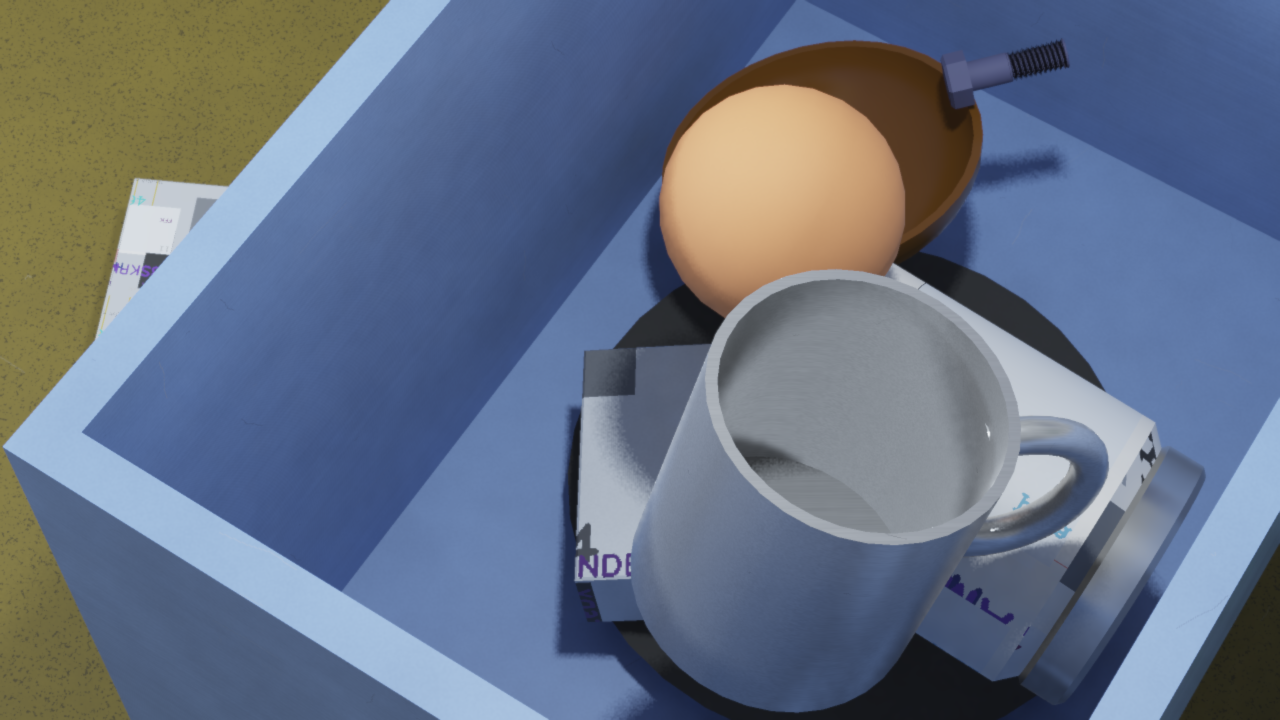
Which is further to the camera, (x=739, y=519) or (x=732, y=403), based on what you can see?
(x=732, y=403)

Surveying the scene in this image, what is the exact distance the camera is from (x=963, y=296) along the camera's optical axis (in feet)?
2.78

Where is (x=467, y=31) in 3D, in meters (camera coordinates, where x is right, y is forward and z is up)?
(-0.046, 0.675, 0.089)

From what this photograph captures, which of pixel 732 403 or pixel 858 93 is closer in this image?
pixel 732 403

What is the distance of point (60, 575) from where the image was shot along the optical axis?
2.673ft

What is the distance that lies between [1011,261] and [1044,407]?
18.6 centimetres

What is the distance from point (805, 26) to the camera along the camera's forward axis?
922 millimetres

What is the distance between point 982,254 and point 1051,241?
0.03m

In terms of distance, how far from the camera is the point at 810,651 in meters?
0.62

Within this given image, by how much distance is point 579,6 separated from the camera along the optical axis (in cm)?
73.8

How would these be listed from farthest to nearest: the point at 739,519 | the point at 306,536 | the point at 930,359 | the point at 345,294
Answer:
the point at 306,536
the point at 345,294
the point at 930,359
the point at 739,519

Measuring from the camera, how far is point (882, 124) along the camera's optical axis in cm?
84.1

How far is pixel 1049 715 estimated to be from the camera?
789 millimetres

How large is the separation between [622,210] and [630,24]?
3.96 inches

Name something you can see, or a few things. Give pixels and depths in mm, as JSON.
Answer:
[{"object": "ball", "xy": [779, 194], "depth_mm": 648}, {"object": "bolt", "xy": [997, 69], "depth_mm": 796}]

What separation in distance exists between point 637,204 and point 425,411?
0.428ft

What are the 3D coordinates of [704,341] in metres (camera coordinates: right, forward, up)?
(0.022, 0.842, 0.006)

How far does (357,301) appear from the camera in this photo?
701 millimetres
